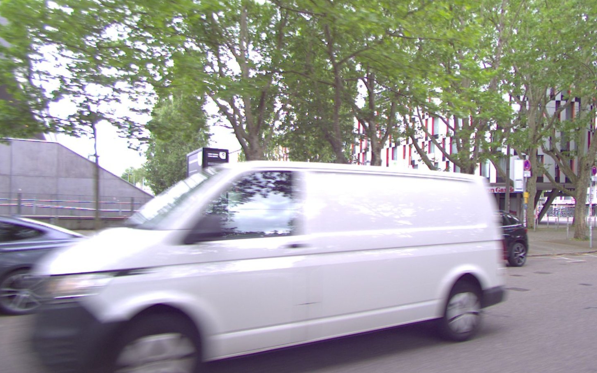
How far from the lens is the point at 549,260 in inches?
483

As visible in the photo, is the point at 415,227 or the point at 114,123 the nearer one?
the point at 415,227

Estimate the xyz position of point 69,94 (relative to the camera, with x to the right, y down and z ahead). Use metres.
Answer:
(-10.04, -3.86, 18.25)

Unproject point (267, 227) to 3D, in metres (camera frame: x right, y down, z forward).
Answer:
(-0.26, 0.33, 3.38)

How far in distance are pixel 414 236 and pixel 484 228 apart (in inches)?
45.7

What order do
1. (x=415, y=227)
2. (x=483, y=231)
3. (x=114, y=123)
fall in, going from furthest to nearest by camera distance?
(x=114, y=123)
(x=483, y=231)
(x=415, y=227)

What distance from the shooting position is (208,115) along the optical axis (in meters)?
21.9

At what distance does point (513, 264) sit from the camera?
16.8 feet

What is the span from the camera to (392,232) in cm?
414

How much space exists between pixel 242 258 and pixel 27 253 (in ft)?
14.9

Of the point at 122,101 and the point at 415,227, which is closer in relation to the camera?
the point at 415,227

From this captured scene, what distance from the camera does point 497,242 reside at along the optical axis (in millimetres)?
4965

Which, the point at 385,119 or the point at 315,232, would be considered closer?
the point at 315,232

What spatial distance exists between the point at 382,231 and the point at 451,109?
10019 millimetres

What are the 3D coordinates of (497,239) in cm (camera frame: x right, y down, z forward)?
(250, 64, 500)

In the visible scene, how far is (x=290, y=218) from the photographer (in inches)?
161

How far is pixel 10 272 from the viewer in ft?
19.4

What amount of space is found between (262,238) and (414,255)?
1.74 m

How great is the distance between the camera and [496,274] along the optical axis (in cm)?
510

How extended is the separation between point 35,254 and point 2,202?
2938 centimetres

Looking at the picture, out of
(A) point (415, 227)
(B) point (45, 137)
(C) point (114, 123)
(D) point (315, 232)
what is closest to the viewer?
(D) point (315, 232)

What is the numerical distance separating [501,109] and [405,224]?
45.2 ft

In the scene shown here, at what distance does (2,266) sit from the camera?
19.4ft
